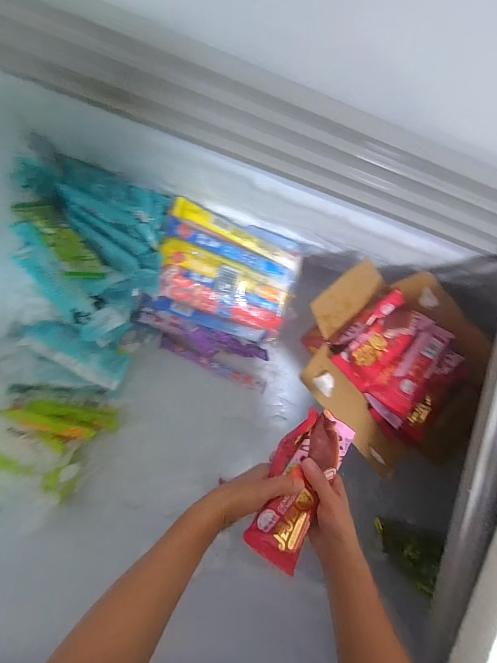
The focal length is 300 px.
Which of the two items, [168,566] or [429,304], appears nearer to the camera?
[168,566]

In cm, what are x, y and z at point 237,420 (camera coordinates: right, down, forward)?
(-2.4, 21.3, 74.1)

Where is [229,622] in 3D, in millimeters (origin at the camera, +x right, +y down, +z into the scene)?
(-31, 498, 548)

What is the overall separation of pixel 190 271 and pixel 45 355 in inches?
11.77

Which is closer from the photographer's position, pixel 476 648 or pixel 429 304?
pixel 476 648

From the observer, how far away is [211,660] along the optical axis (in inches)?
20.12

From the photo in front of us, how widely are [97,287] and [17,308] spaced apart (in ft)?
0.560

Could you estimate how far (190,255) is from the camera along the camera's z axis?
56.6 cm

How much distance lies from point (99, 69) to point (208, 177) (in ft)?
0.610

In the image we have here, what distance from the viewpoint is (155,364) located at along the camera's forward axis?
2.373 feet

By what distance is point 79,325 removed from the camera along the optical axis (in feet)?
1.669

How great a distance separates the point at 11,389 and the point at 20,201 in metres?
0.347

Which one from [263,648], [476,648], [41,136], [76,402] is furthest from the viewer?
[76,402]

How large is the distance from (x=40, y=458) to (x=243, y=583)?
1.450ft

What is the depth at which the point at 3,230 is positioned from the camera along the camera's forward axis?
18.99 inches

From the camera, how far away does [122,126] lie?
0.415 m

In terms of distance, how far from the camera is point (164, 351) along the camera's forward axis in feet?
2.369

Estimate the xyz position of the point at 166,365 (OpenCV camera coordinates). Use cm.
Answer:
(-19.3, 8.0, 72.9)

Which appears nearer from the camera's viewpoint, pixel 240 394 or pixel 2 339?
pixel 2 339

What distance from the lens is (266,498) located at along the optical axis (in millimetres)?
386

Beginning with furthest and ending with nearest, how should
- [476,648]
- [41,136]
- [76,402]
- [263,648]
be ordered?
1. [76,402]
2. [263,648]
3. [41,136]
4. [476,648]

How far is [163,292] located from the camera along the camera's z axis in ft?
1.887

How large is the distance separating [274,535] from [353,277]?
1.390 feet
